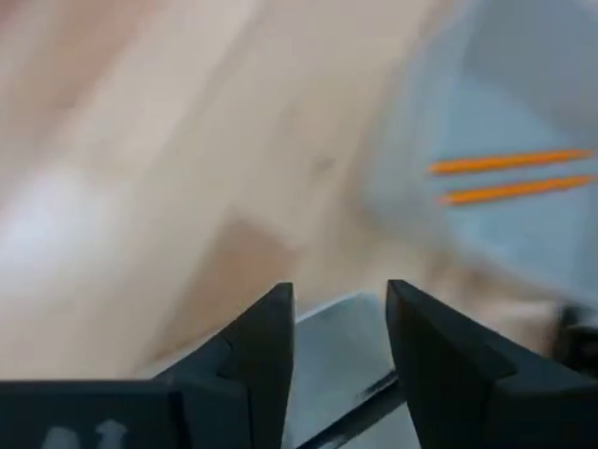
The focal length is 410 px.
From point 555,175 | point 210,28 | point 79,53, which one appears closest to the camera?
point 79,53

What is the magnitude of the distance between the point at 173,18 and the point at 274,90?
0.216 feet

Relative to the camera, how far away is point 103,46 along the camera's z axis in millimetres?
210

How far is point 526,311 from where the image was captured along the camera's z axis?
28.1cm

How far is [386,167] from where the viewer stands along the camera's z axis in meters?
0.26

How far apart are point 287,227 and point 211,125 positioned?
0.228 feet

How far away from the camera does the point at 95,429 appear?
0.04 metres

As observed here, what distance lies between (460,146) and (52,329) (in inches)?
10.26

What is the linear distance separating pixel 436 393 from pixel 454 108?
242mm

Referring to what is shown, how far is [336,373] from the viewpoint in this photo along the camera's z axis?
23.3 centimetres

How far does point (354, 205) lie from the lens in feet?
0.81

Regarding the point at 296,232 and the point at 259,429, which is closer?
the point at 259,429

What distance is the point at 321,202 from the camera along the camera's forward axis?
241 millimetres

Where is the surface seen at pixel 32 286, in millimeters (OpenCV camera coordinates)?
(-125, 29, 191)

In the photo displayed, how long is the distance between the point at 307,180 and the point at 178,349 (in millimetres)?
116

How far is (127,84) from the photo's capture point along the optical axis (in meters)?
0.21

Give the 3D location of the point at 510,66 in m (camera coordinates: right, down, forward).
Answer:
(0.141, -0.105, 0.272)

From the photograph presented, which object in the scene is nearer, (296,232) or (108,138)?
(108,138)

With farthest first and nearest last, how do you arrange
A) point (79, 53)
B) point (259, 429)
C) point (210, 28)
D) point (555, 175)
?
point (555, 175), point (210, 28), point (79, 53), point (259, 429)

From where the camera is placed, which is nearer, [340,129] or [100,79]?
[100,79]

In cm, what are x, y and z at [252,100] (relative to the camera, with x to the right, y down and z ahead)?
(-2.6, -7.0, 23.2)

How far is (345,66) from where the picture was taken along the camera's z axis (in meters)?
0.25

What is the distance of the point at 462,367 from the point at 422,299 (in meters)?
0.03
